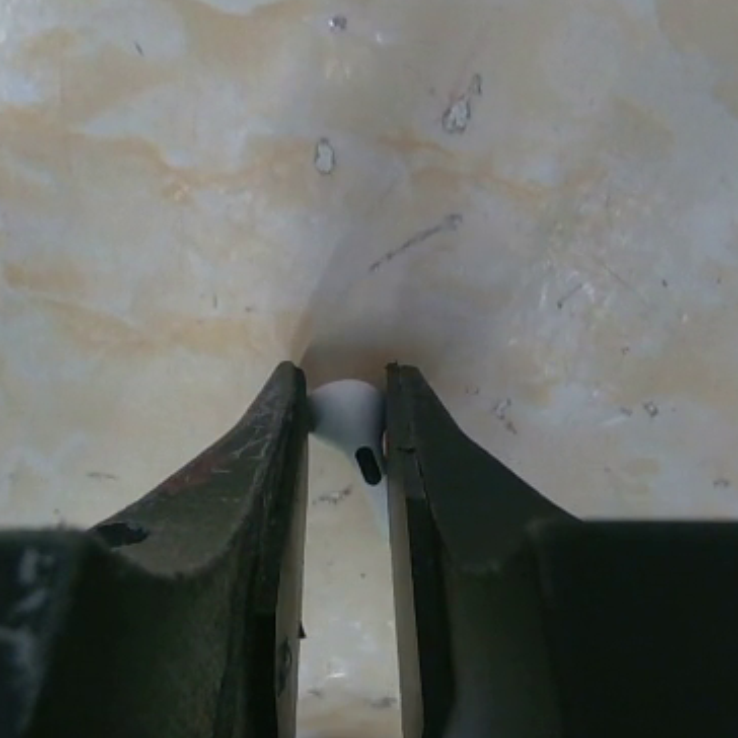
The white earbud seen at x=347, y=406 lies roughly 0.2 inches from the fingertips.
